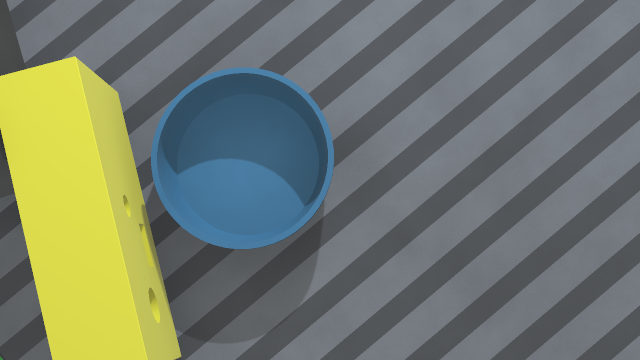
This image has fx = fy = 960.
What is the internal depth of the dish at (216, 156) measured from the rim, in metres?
0.031
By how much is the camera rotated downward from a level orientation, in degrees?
83
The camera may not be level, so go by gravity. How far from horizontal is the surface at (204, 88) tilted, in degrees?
84
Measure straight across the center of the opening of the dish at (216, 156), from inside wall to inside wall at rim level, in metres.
0.099
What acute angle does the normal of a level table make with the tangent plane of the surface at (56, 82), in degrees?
90
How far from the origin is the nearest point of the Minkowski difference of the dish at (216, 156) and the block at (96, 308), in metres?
0.014
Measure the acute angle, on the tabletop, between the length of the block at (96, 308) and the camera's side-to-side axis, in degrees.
75
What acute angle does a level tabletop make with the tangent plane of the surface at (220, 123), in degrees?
0
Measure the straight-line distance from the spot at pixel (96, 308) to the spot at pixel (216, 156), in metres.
0.136
